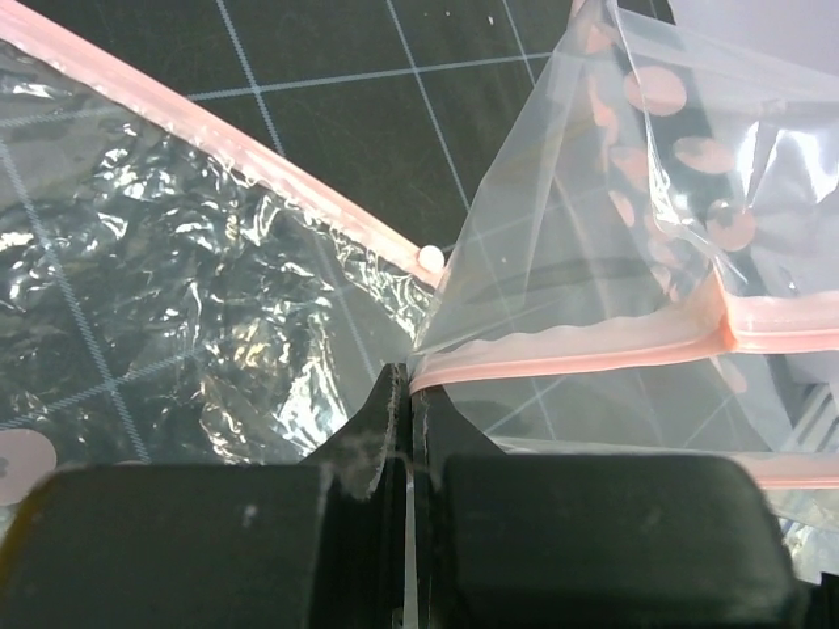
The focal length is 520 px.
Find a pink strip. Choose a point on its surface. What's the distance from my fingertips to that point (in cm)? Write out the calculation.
Where the fingertips would meet: at (409, 380), depth ≈ 14.9 cm
Pink strip: at (24, 29), depth ≈ 20.1 cm
Ahead = object depth - fingertip depth = 20.1 - 14.9 = 5.2 cm
Right of the fingertips ≈ -15.3 cm
Down from the fingertips ≈ -13.1 cm
Total distance = sqrt(ahead^2 + right^2 + down^2) = sqrt(5.2^2 + (-15.3)^2 + (-13.1)^2) = 20.8 cm
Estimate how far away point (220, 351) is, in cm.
22.7
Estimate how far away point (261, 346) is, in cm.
23.7
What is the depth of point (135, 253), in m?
0.213
